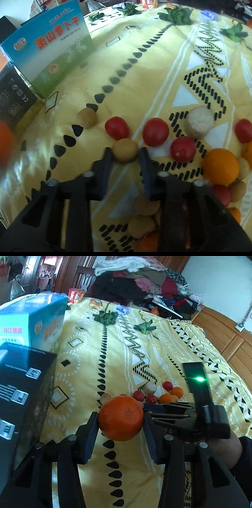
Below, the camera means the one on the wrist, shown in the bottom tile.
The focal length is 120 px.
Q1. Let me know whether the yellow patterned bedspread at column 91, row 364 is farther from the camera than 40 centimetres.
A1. Nope.

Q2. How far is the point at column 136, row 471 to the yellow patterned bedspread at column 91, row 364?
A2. Roughly 24.9 centimetres.

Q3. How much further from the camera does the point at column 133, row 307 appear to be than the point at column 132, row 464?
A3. Roughly 101.6 centimetres.

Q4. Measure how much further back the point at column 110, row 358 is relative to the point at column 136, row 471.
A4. Roughly 18.3 centimetres.

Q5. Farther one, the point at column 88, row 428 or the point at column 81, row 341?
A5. The point at column 81, row 341.

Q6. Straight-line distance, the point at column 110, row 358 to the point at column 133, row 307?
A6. Roughly 115.6 centimetres.

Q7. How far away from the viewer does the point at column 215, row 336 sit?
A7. Roughly 88.4 centimetres.

